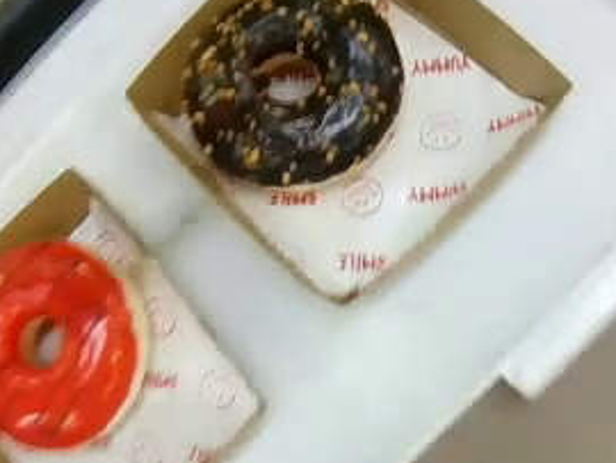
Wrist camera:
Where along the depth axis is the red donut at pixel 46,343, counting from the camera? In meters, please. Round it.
approximately 0.35 meters
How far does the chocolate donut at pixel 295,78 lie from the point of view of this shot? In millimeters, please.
approximately 349 millimeters
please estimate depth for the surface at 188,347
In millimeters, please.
approximately 355 millimeters
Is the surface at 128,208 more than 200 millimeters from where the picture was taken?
yep
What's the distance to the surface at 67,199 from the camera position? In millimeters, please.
approximately 364 millimeters
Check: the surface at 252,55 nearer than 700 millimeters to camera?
yep
